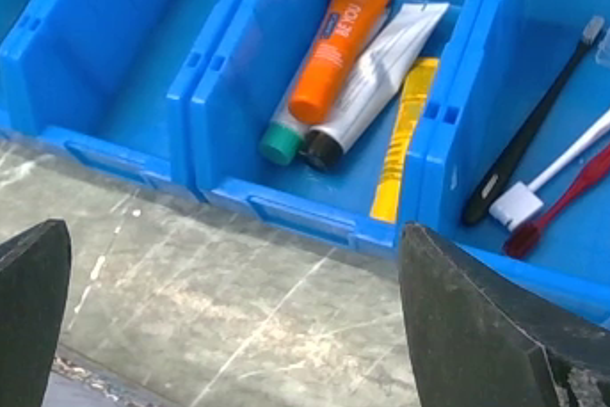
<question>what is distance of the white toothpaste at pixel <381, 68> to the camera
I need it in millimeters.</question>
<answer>521 mm.</answer>
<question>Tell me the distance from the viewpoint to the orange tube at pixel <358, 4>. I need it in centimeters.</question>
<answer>54.6 cm.</answer>
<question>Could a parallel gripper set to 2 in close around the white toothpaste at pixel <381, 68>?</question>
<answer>Yes.</answer>
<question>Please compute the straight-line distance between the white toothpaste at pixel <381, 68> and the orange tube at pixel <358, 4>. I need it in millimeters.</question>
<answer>60 mm.</answer>
